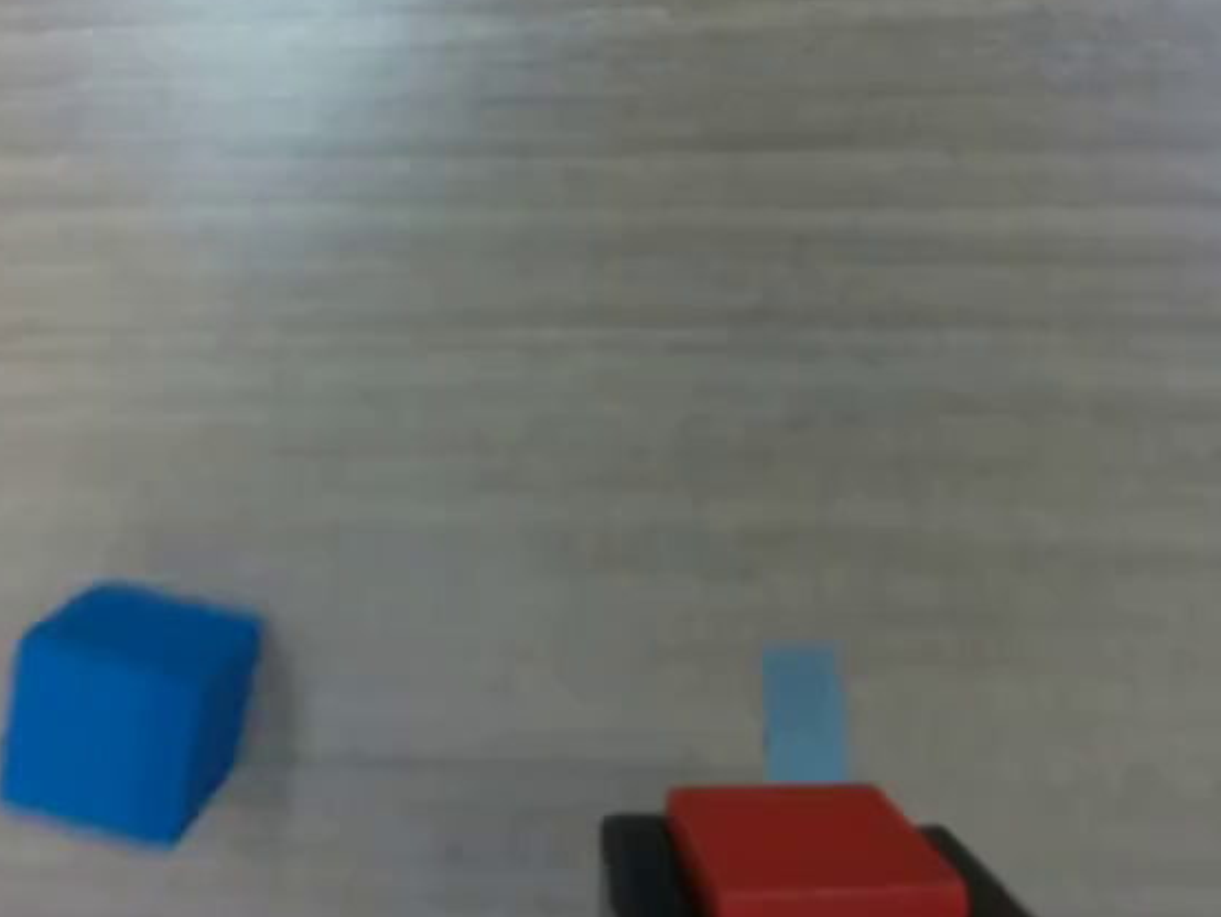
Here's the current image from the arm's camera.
> Looking through the back of a transparency of this image, is the red cube near (803,869) on the left or right of the blue cube near (131,693)?
left
> Which side of the blue cube near (131,693), right or left in the camera view, faces away from the red cube near (803,869)?
left
